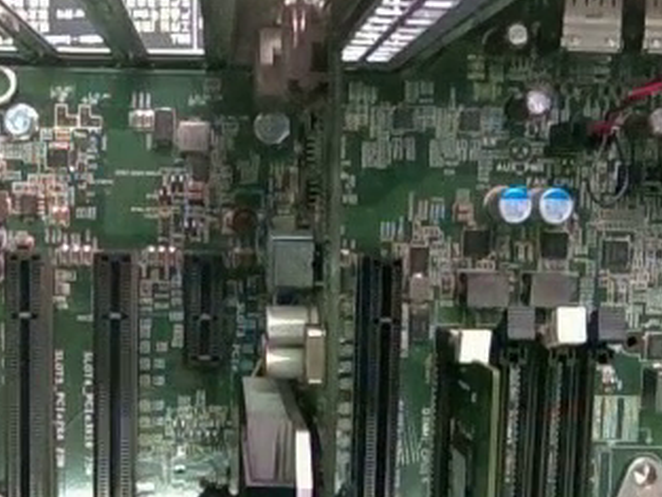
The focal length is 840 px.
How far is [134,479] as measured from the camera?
0.642 ft

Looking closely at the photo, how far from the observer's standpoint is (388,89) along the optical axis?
0.199 metres

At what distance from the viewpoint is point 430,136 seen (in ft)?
0.661

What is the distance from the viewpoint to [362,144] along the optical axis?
0.654 feet

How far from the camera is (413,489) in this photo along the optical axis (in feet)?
0.671

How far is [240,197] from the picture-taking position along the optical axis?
19.6 cm

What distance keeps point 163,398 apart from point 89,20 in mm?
91

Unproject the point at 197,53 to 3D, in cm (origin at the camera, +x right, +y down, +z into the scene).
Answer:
(-2.9, -4.3, 18.1)

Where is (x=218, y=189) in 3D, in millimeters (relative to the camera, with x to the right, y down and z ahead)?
(-27, -14, 195)

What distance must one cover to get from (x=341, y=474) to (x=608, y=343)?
68mm

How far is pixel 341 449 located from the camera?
0.200 m

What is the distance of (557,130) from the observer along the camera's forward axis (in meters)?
0.204

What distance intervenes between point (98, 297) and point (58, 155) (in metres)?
0.035

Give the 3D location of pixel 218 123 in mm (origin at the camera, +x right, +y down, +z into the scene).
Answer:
(-27, -29, 195)

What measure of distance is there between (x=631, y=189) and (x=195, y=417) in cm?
11.8

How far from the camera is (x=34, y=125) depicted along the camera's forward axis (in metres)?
0.188

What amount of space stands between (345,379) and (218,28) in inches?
3.47

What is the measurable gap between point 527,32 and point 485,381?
7.8cm
